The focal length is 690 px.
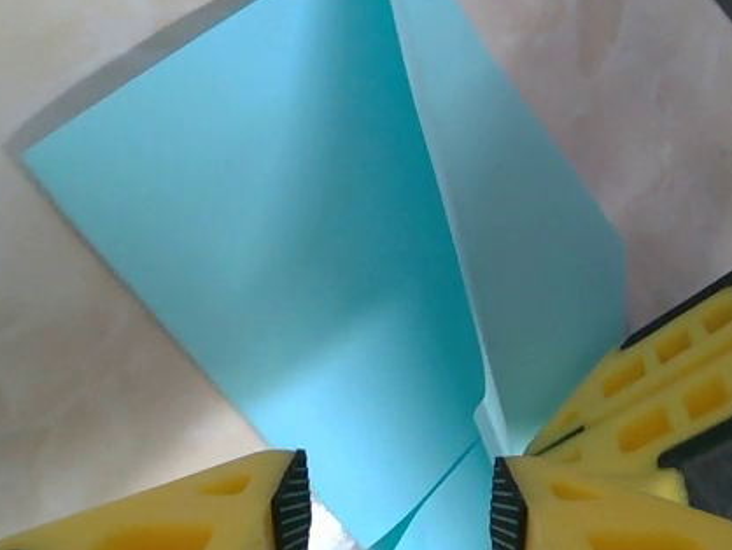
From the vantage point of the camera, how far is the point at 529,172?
0.166 m

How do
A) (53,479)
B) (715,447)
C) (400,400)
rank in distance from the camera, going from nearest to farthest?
(715,447) < (53,479) < (400,400)

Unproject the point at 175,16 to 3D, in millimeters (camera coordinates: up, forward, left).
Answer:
(49, 129, 36)

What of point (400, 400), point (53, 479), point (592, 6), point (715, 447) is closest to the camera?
point (715, 447)

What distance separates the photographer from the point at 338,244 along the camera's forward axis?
14.5 centimetres

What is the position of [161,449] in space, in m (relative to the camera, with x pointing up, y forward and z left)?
(-0.032, 0.130, 0.037)

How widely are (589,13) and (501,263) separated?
72 millimetres

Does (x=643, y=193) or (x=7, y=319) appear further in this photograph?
(x=643, y=193)

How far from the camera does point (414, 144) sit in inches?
5.99

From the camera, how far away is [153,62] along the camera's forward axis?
12.8cm

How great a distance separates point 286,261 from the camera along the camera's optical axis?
5.49 inches

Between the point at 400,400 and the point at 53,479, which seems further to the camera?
the point at 400,400

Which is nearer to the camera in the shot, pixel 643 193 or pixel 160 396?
pixel 160 396

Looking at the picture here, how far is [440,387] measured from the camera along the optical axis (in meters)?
0.156

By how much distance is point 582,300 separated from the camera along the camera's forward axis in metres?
0.174

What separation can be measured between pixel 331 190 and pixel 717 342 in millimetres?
80

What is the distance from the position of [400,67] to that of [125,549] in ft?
0.366

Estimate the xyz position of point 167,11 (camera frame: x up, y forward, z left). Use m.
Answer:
(0.050, 0.129, 0.037)

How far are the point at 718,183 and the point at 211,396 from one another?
156 millimetres

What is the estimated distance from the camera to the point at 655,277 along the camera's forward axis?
0.609 ft

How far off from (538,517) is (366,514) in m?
0.080

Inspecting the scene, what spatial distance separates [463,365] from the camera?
0.158 meters

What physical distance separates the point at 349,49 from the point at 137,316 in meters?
0.069
